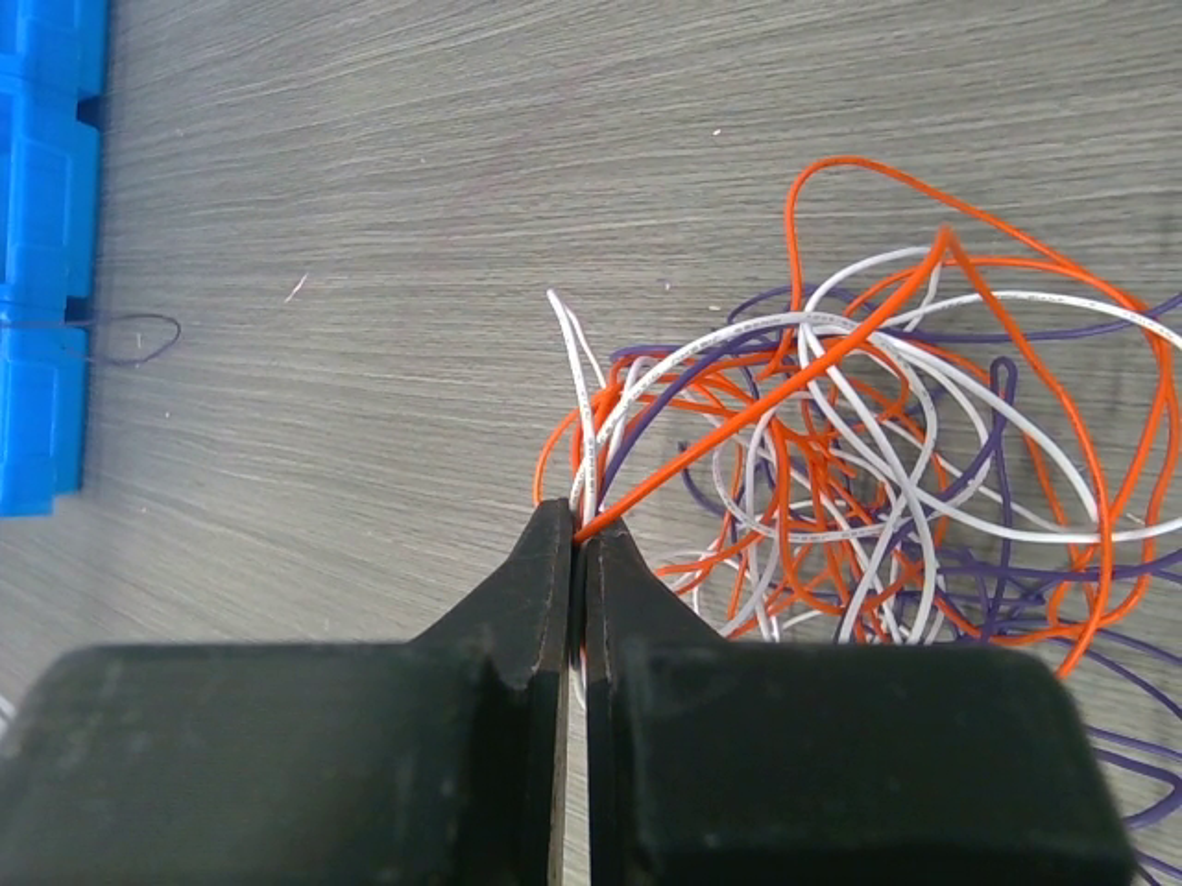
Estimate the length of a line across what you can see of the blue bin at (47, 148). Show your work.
True size ~ 14.9 cm
Edges: (49, 91), (49, 309)
Size in the image = 309 - 91 = 218 px
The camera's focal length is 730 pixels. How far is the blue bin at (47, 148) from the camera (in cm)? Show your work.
Distance from the camera = focal length * true size / size in the image = 730 * 14.9 / 218 = 49.9 cm
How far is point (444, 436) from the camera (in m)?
0.336
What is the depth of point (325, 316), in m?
0.386
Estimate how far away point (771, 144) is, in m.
0.250
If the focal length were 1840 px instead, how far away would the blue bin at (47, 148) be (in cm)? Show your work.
Distance from the camera = focal length * true size / size in the image = 1840 * 14.9 / 218 = 125.8 cm
